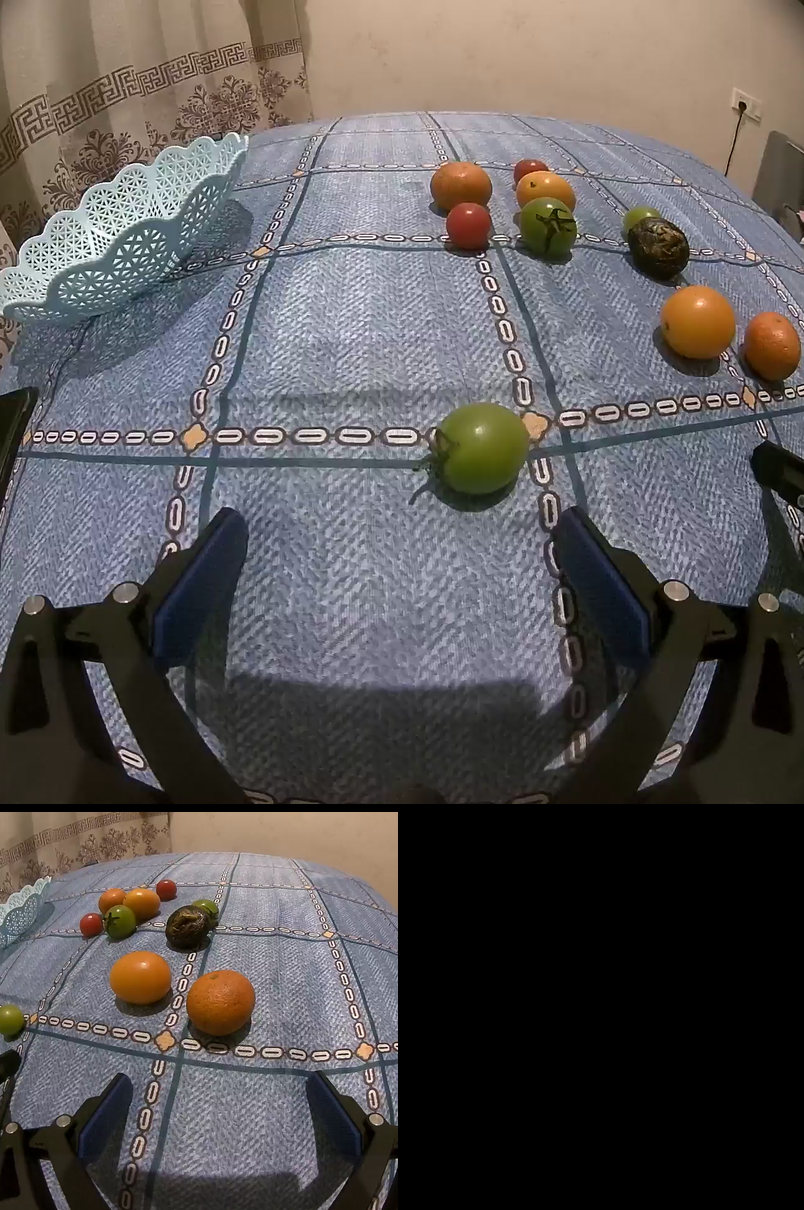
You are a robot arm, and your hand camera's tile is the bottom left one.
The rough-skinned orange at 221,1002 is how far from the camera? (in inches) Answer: It's roughly 4.3 inches from the lens.
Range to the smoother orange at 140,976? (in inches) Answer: 5.1 inches, roughly.
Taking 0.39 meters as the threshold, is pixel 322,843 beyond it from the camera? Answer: yes
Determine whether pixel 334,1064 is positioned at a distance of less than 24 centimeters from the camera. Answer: yes
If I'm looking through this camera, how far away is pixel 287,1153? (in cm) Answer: I'd estimate 8.3 centimeters.
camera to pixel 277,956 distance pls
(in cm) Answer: 16.7 centimeters or so.
